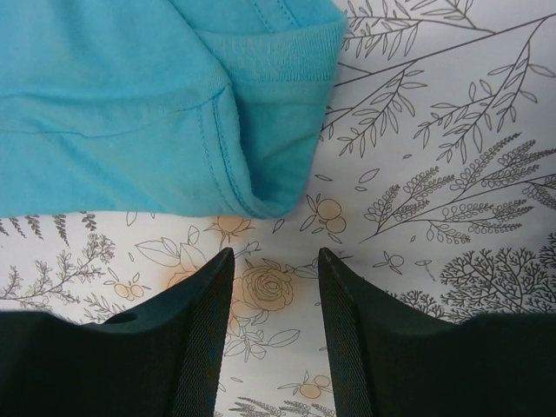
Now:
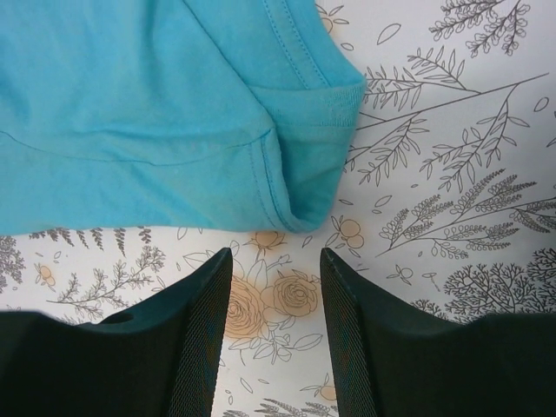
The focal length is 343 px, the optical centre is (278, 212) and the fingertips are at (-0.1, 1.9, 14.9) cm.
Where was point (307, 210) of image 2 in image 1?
[276, 189]
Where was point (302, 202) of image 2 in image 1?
[269, 179]
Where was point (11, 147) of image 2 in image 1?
out of view
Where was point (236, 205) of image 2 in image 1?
[187, 185]
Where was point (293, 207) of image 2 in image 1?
[256, 186]
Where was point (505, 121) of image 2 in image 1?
[524, 70]
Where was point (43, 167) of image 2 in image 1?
out of view
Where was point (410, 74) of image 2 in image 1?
[404, 9]
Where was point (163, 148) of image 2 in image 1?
[94, 114]
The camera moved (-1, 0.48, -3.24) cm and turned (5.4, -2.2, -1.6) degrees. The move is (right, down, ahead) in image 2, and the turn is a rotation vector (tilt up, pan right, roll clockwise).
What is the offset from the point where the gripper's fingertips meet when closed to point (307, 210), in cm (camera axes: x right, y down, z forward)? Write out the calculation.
Same point in image 1: (276, 189)
Lens distortion: small
Without the rotation = (276, 189) rotated by (-5.4, 2.2, 1.6) degrees = (289, 221)
Parallax in x = 289 − 307 = -18 px
Pixels from centre = 289 − 278 = 11 px
Depth = (focal length × move right − pixels from centre × move ahead) / parallax = (343 × (-1) − 11 × (-3.24)) / (-18) = (-343 − (-35.64)) / (-18) = -307.36 / (-18) = 17.1 cm
Right of the camera = (x − centre x) × depth / focal length = (307 − 278) × 17.1 / 343 = 1.4 cm
Down from the camera = (y − centre y) × depth / focal length = (210 − 212) × 17.1 / 343 = -0.1 cm
From the fingertips = (right, down, depth) − fingertips = (1.4, -0.1, 17.1) − (-0.1, 1.9, 14.9) = (1.5, -2.0, 2.2) cm
Between the fingers? no
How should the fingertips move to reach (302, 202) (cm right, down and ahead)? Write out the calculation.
Same point in image 1: (269, 179)
Lens distortion: small
Without the rotation = (269, 179) rotated by (-5.4, 2.2, 1.6) degrees = (283, 211)
Parallax in x = 283 − 302 = -19 px
Pixels from centre = 283 − 278 = 5 px
Depth = (focal length × move right − pixels from centre × move ahead) / parallax = (343 × (-1) − 5 × (-3.24)) / (-19) = (-343 − (-16.2)) / (-19) = -326.8 / (-19) = 17.2 cm
Right of the camera = (x − centre x) × depth / focal length = (302 − 278) × 17.2 / 343 = 1.2 cm
Down from the camera = (y − centre y) × depth / focal length = (202 − 212) × 17.2 / 343 = -0.5 cm
From the fingertips = (right, down, depth) − fingertips = (1.2, -0.5, 17.2) − (-0.1, 1.9, 14.9) = (1.3, -2.4, 2.3) cm
Between the fingers? no
